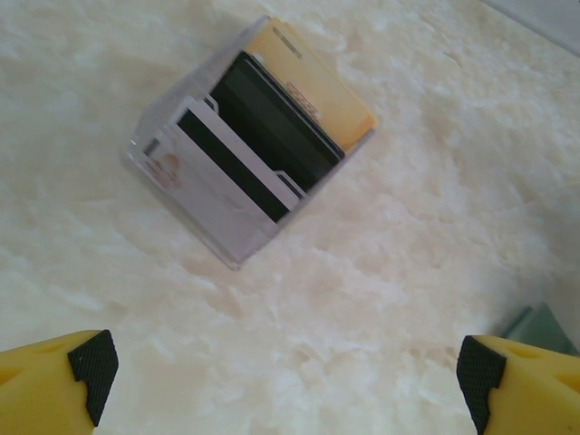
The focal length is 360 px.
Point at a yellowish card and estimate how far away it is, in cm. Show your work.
Location: (285, 54)
Edges: (261, 31), (363, 135)
Size in the image = sqrt((363 - 261)**2 + (135 - 31)**2) = 146 px
True size ~ 9.1 cm
Depth = focal length * true size / size in the image = 360 * 9.1 / 146 = 22.4 cm
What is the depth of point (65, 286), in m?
0.201
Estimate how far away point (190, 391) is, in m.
0.211
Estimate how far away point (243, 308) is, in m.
0.235
